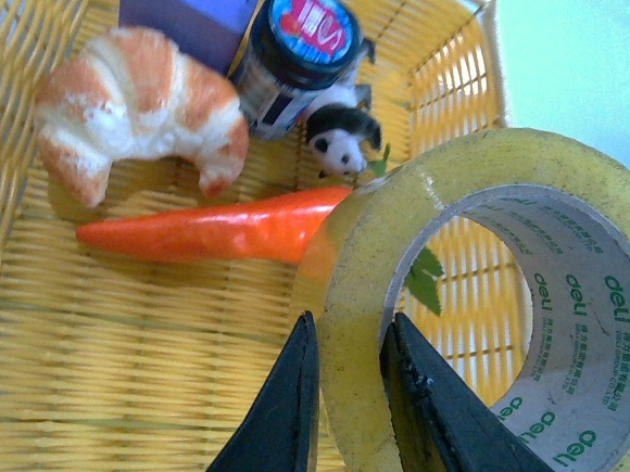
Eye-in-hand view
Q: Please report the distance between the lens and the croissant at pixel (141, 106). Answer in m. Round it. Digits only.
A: 0.19
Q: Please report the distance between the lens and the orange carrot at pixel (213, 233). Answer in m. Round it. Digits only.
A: 0.20
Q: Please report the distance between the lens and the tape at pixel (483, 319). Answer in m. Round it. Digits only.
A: 0.24
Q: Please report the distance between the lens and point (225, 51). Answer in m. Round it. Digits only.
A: 0.21
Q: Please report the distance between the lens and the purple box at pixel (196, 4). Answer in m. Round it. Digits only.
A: 0.19
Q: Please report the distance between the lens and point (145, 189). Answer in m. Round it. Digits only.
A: 0.22
